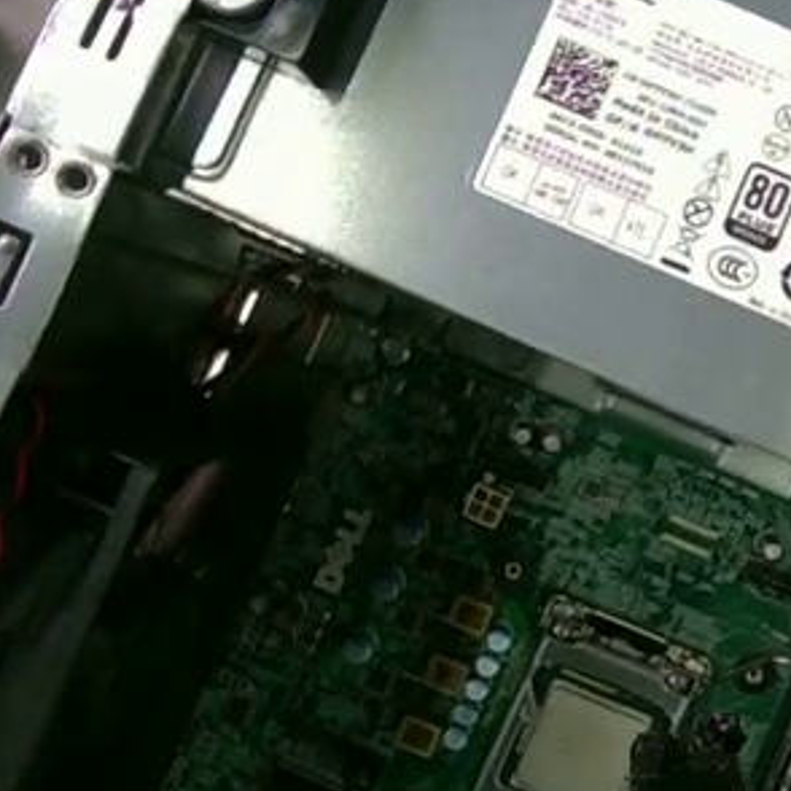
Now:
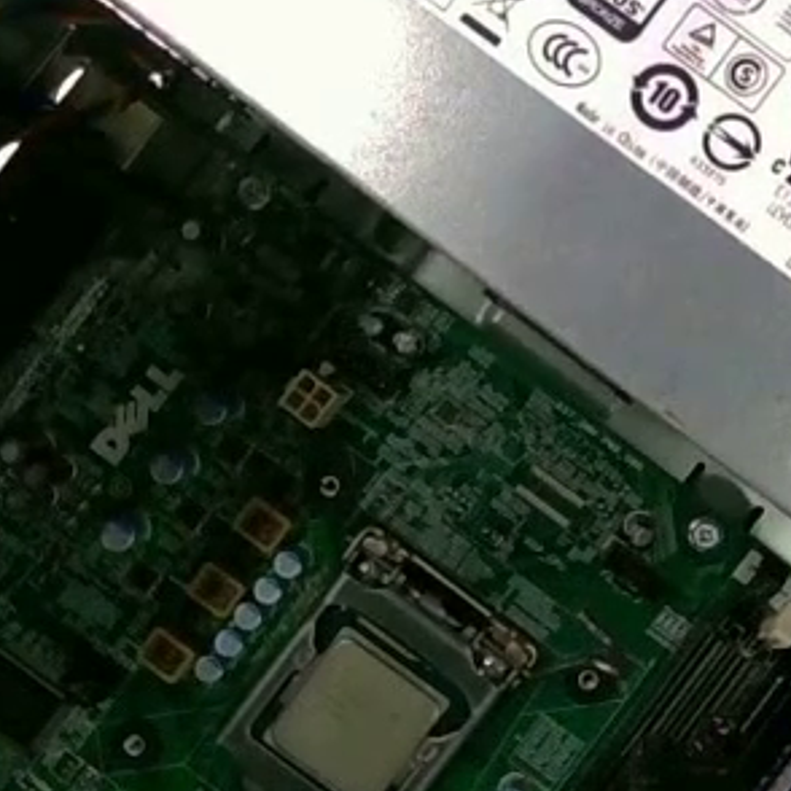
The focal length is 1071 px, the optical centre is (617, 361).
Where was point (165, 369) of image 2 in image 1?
[358, 509]
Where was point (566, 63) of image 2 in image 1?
[735, 274]
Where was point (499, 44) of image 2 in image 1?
[689, 272]
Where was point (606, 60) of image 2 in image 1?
[760, 266]
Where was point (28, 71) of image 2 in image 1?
[228, 309]
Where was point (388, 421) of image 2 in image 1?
[547, 507]
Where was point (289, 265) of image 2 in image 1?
[438, 401]
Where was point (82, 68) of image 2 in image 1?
[256, 293]
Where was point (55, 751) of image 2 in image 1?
out of view
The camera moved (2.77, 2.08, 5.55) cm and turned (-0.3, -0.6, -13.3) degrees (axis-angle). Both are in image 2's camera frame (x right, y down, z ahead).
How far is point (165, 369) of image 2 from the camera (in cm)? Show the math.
In image 1: (358, 509)
Lens distortion: small
Without the rotation = (358, 509) rotated by (0.3, 0.6, 13.3) degrees = (344, 441)
Disparity in x = 344 − 165 = 179 px
Pixels from centre = 344 − 617 = -273 px
Depth = (focal length × move right − pixels from centre × move ahead) ÷ disparity = (1071 × 2.77 − (-273) × 5.55) ÷ 179 = (2966.67 − (-1515.15)) ÷ 179 = 4481.82 ÷ 179 = 25.0 cm
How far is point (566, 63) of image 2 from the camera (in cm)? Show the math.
In image 1: (735, 274)
Lens distortion: small
Without the rotation = (735, 274) rotated by (0.3, 0.6, 13.3) degrees = (764, 299)
Disparity in y = 299 − 63 = 236 px
Pixels from centre = 299 − 361 = -62 px
Depth = (focal length × move down − pixels from centre × move ahead) ÷ disparity = (1071 × 2.08 − (-62) × 5.55) ÷ 236 = (2227.68 − (-344.1)) ÷ 236 = 2571.78 ÷ 236 = 10.9 cm
